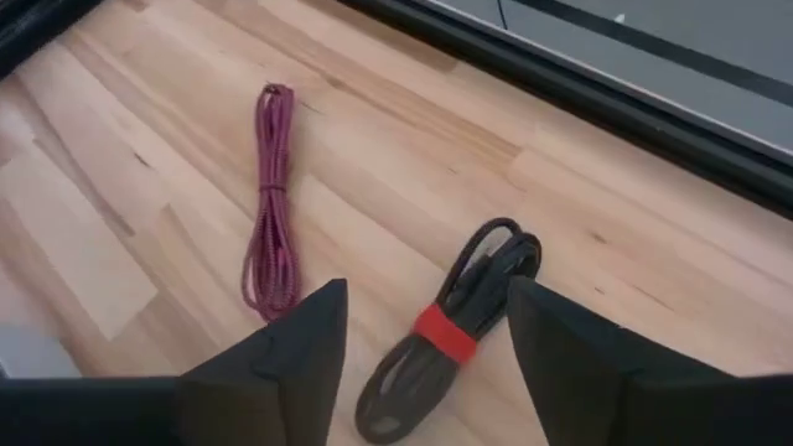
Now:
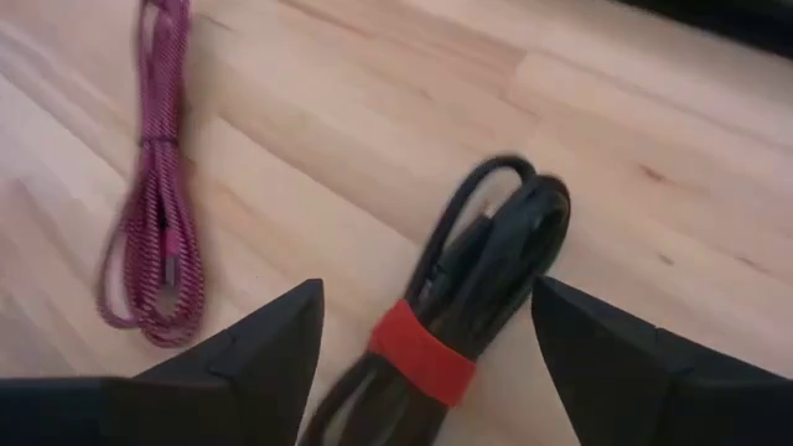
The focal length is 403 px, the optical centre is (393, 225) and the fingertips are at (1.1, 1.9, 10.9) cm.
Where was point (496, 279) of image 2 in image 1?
[491, 294]
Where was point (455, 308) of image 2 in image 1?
[467, 310]
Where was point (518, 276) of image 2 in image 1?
[505, 294]
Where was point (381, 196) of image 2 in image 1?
[421, 238]
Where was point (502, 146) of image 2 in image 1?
[501, 212]
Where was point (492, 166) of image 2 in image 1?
[495, 225]
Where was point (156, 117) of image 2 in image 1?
[272, 172]
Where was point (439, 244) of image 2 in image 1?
[458, 272]
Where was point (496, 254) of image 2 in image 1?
[493, 279]
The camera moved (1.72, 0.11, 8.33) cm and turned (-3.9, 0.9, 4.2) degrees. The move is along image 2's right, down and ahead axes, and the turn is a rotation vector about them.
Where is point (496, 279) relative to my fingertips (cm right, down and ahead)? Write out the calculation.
In image 1: (491, 294)
Lens distortion: small
With the camera's turn undone = (491, 294) rotated by (3.9, -0.9, -4.2) degrees = (487, 259)
Shift in y = 259 - 279 = -20 px
Pixels from centre = 259 - 225 = 34 px
Depth = (focal length * move down - pixels from centre * move ahead) / shift = (403 * 0.11 - 34 * 8.33) / (-20) = (44.33 - 283.22) / (-20) = -238.89 / (-20) = 11.9 cm
Right of the camera = (x - centre x) * depth / focal length = (496 - 393) * 11.9 / 403 = 3.0 cm
Down from the camera = (y - centre y) * depth / focal length = (279 - 225) * 11.9 / 403 = 1.6 cm
Offset = (right, down, depth) - fingertips = (3.0, 1.6, 11.9) - (1.1, 1.9, 10.9) = (1.9, -0.3, 1.0) cm
Between the fingers? maybe
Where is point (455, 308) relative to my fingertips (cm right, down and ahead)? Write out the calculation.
In image 1: (467, 310)
Lens distortion: small
With the camera's turn undone = (467, 310) rotated by (3.9, -0.9, -4.2) degrees = (465, 276)
Shift in y = 276 - 308 = -32 px
Pixels from centre = 276 - 225 = 51 px
Depth = (focal length * move down - pixels from centre * move ahead) / shift = (403 * 0.11 - 51 * 8.33) / (-32) = (44.33 - 424.83) / (-32) = -380.5 / (-32) = 11.9 cm
Right of the camera = (x - centre x) * depth / focal length = (455 - 393) * 11.9 / 403 = 1.8 cm
Down from the camera = (y - centre y) * depth / focal length = (308 - 225) * 11.9 / 403 = 2.5 cm
Offset = (right, down, depth) - fingertips = (1.8, 2.5, 11.9) - (1.1, 1.9, 10.9) = (0.7, 0.6, 1.0) cm
Between the fingers? maybe
